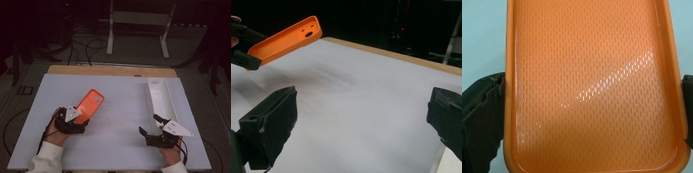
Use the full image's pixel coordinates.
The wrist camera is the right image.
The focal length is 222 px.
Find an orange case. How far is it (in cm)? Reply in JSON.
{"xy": [591, 70], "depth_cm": 9.4}
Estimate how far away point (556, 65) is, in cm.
9.4
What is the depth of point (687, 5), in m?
0.238
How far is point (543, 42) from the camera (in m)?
0.096
